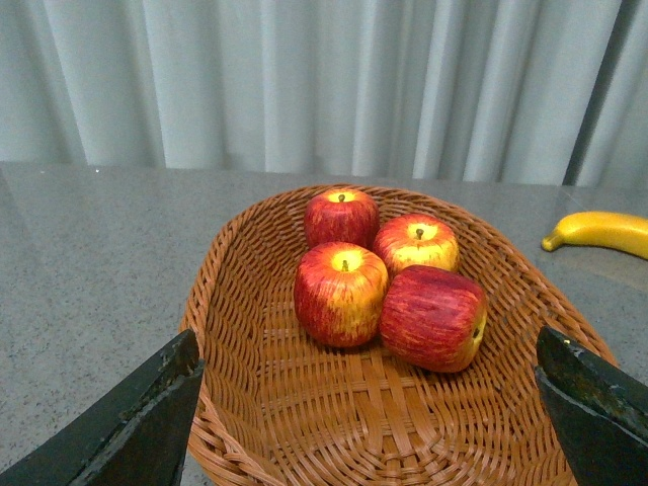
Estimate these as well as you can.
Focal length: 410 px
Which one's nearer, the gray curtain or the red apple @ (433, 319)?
the red apple
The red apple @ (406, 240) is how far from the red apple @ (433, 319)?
88 mm
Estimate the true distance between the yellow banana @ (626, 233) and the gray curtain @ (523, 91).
284 mm
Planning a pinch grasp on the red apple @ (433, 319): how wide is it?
67 mm
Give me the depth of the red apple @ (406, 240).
315 mm
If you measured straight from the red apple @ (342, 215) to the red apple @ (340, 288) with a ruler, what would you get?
99 mm
